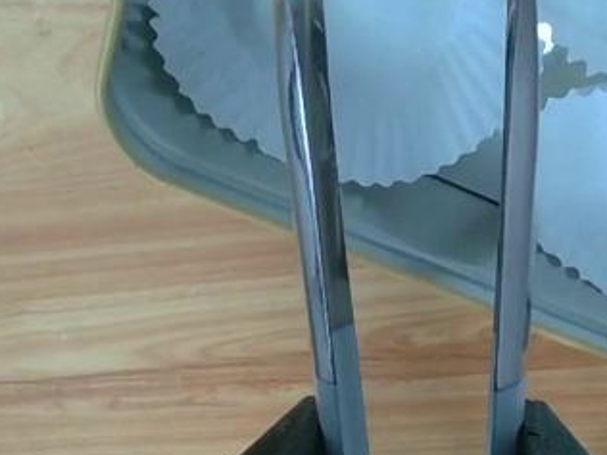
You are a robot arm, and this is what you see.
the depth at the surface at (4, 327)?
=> 29.2 centimetres
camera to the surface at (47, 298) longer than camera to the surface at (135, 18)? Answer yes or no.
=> yes
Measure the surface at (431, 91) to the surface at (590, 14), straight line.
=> 4.3 centimetres
